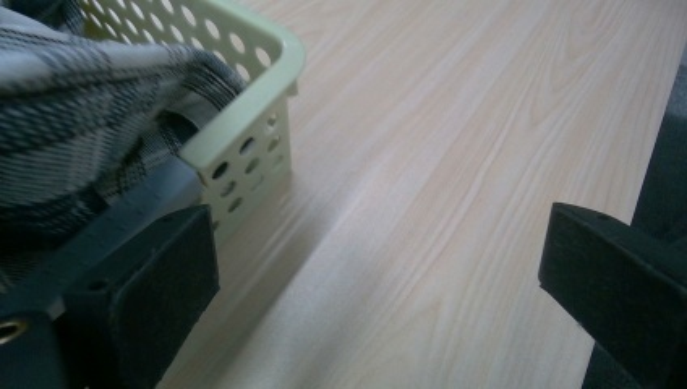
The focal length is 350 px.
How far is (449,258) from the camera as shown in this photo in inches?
7.22

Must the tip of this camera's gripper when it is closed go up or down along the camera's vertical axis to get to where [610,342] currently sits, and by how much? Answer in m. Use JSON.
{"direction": "down", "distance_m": 0.023}

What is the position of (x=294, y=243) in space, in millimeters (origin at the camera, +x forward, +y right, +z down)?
(182, -26, 25)

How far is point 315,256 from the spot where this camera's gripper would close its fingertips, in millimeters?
74

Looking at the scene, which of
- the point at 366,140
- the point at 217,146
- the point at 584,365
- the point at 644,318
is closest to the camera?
the point at 644,318

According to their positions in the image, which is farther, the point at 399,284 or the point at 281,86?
the point at 399,284

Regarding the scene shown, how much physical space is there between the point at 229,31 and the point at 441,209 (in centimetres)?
13.8

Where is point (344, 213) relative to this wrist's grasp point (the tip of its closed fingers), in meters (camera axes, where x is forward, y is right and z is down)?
(0.078, -0.009, 0.003)

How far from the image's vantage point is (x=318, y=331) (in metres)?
0.16

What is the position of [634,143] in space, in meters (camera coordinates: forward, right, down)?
(0.230, 0.191, -0.034)

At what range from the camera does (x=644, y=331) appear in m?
0.07

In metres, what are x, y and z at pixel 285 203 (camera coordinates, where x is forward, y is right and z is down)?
(0.193, -0.032, 0.005)

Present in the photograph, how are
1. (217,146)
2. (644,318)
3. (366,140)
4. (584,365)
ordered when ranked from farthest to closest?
(366,140)
(584,365)
(217,146)
(644,318)

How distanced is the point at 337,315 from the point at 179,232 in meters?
0.11

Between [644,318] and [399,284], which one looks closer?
[644,318]

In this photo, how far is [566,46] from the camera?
0.27 meters

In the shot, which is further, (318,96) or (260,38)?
(318,96)

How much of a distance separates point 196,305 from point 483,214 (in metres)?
0.16

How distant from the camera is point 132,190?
9.9 centimetres

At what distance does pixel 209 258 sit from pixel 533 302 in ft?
0.53

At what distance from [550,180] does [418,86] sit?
103 millimetres

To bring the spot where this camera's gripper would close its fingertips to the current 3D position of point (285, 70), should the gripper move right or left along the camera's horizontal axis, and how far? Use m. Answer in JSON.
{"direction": "left", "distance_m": 0.030}

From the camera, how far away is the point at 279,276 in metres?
0.17

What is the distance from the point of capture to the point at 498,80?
9.84 inches

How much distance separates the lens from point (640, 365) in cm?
6.6

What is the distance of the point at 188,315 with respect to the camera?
0.08 m

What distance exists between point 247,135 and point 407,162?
11.8cm
